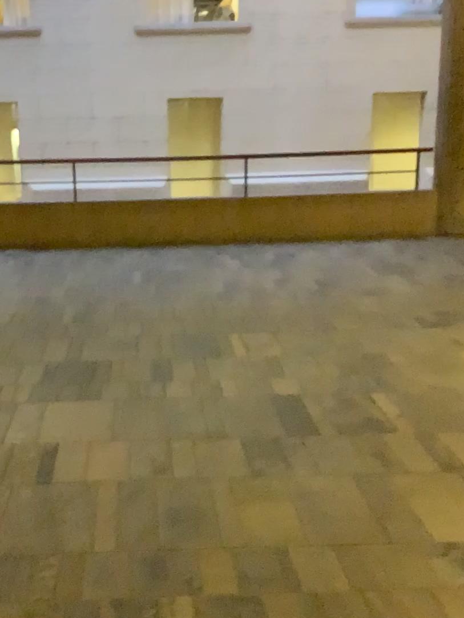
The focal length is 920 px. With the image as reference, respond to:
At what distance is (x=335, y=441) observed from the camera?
13.4 ft

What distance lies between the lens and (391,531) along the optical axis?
129 inches

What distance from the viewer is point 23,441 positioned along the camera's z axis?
4.05m

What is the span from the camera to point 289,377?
16.0 ft

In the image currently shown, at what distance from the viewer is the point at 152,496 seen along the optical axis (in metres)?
3.55

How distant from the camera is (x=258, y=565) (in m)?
3.04

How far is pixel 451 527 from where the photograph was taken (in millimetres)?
3323

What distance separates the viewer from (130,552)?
3.11m

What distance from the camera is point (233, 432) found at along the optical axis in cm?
419
